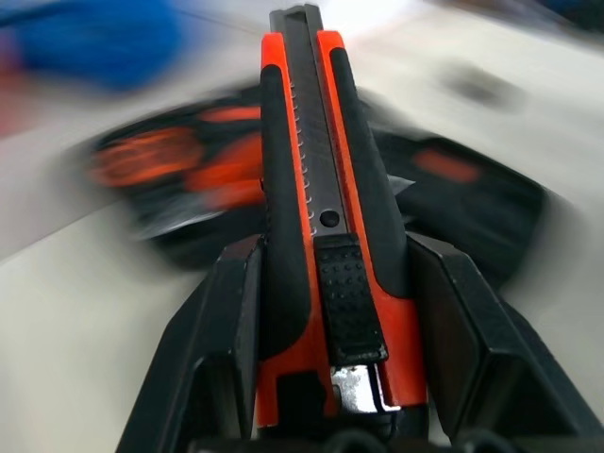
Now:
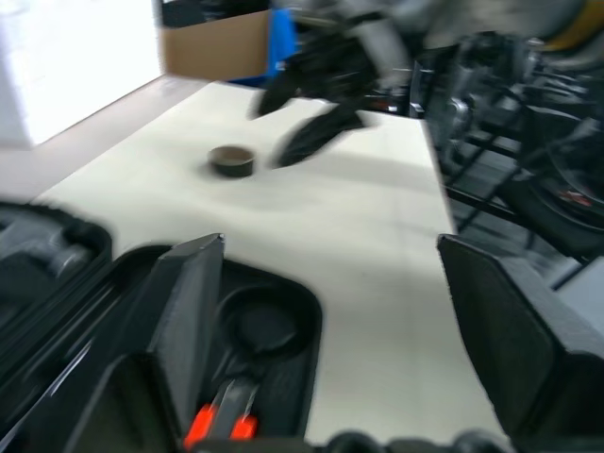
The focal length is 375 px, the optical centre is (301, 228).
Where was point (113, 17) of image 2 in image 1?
out of view
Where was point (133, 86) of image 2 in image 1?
out of view
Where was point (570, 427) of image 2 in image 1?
on the gripper
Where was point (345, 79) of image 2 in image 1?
out of view
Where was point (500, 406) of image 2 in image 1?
on the gripper
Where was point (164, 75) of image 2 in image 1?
out of view
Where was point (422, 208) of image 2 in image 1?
out of view
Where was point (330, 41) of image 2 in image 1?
out of view
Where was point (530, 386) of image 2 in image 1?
on the gripper
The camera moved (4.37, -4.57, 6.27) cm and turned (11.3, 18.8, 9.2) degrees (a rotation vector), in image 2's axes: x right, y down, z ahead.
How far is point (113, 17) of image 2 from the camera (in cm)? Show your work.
Same point in image 1: out of view, so can't triangulate
Depth by eye ≈ 49.6 cm
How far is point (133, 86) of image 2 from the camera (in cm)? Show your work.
Same point in image 1: out of view, so can't triangulate
Depth by eye ≈ 56.8 cm
